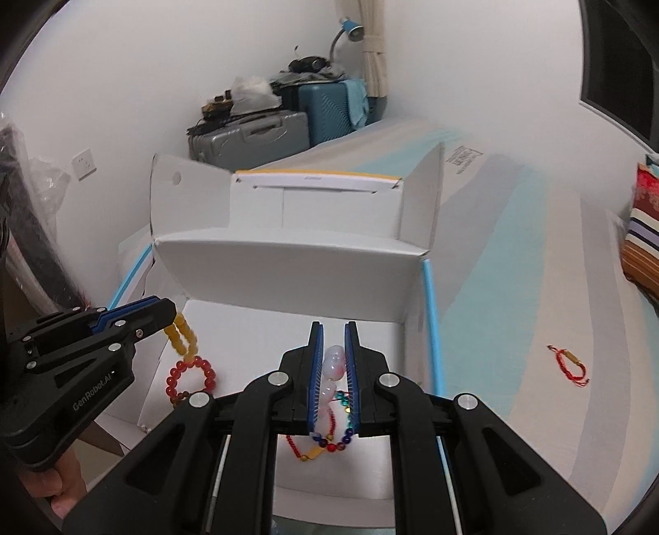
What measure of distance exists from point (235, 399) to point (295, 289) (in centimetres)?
22.7

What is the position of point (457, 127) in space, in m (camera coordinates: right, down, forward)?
(0.568, -0.664, 0.966)

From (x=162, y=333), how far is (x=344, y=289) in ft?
0.86

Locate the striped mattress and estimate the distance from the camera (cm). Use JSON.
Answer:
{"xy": [515, 288], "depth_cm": 37.0}

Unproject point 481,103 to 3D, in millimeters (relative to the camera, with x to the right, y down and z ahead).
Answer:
(645, -739, 817)

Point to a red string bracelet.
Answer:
[570, 366]

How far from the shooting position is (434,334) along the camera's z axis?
180mm

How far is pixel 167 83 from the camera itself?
59.5cm

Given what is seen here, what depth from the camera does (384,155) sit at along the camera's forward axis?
31.84 inches

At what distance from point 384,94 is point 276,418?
1.36 m

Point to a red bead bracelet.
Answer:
(190,380)

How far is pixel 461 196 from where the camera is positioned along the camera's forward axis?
24.71 inches

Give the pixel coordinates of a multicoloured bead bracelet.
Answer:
(329, 442)

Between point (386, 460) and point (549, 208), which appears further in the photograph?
point (549, 208)

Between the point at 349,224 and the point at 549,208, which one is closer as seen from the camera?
the point at 349,224

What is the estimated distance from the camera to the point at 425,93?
96.3cm

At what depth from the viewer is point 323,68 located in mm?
882

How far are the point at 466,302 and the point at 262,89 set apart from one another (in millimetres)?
944

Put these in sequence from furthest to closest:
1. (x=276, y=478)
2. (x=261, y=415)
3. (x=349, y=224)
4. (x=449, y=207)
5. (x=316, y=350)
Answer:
(x=449, y=207), (x=349, y=224), (x=276, y=478), (x=316, y=350), (x=261, y=415)

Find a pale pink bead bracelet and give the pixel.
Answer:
(333, 366)

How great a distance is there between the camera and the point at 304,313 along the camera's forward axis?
13.04 inches

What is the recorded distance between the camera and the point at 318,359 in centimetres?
9.5
